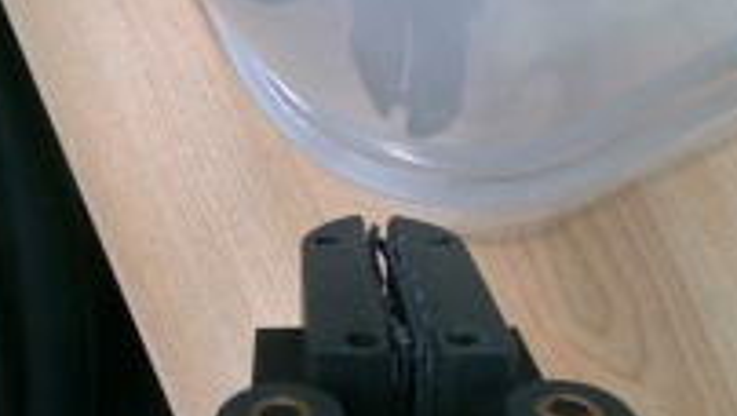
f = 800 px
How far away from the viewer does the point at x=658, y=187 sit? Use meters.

It's roughly 0.205 m from the lens.

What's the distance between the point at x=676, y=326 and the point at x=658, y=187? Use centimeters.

I'd say 3.5 cm.

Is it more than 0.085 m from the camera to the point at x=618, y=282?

Yes

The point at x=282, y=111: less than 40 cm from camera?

Yes

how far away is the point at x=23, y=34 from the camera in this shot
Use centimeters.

Estimated at 24.5 cm.

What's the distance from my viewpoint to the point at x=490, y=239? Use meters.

It's about 0.211 m away.

